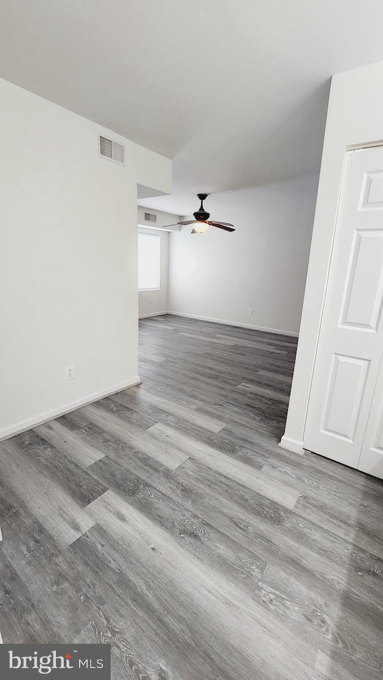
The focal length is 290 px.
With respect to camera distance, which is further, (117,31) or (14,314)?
(14,314)

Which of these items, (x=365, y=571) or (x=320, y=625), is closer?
(x=320, y=625)

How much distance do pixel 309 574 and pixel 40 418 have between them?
2.17 meters

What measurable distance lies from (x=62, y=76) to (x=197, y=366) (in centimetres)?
308

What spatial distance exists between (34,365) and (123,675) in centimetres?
193

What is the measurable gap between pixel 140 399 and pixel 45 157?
219cm

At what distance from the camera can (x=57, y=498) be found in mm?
1692

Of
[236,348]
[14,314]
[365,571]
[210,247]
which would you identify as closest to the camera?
[365,571]

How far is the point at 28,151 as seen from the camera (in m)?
2.02

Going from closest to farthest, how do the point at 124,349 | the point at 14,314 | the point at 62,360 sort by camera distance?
the point at 14,314 → the point at 62,360 → the point at 124,349

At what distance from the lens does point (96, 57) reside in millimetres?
1629

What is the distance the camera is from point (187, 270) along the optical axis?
23.5 feet

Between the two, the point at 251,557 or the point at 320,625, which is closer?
the point at 320,625

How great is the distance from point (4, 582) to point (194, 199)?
532cm

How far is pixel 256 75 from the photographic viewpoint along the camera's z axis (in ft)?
5.68

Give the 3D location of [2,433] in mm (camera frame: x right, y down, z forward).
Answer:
(-1449, 719, 2207)

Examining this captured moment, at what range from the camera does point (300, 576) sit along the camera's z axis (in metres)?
1.32

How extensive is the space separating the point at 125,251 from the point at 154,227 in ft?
13.0

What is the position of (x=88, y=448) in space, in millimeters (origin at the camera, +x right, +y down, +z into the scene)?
(-767, 807, 2137)

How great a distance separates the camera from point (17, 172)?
6.54 ft

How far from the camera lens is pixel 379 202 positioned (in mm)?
1690

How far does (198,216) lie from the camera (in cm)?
450

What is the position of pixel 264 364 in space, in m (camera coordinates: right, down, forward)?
(1.05, 0.35, 4.13)
